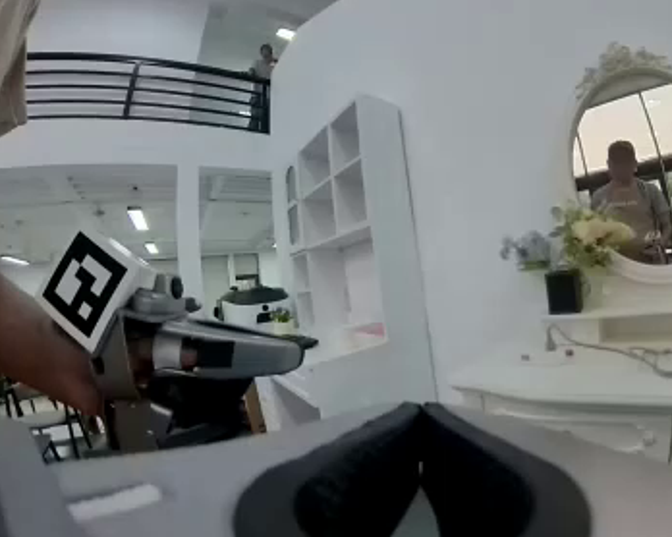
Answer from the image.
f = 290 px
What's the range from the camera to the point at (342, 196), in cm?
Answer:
152.1 cm
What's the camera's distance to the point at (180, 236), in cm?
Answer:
278.2 cm
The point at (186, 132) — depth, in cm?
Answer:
287.6 cm
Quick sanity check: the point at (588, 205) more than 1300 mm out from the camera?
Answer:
nope
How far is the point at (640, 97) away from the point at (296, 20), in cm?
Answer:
468.4 cm
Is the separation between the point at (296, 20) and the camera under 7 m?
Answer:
yep
